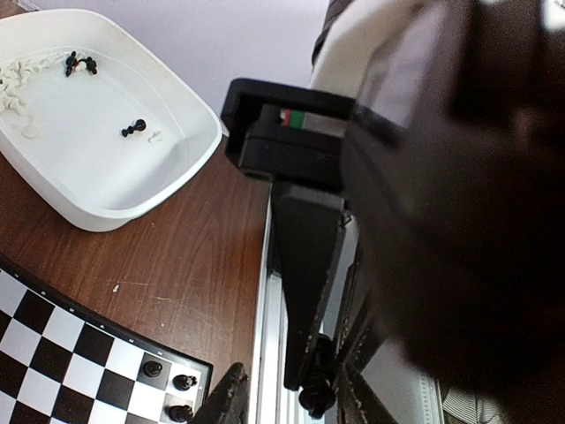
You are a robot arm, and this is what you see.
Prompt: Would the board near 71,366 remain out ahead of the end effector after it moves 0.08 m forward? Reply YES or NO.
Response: NO.

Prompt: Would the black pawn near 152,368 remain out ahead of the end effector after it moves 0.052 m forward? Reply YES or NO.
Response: YES.

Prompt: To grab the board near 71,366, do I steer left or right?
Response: Left.

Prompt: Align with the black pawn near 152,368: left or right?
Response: Left.

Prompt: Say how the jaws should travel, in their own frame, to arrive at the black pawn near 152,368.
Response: Left 0.133 m, down 0.138 m, forward 0.093 m.

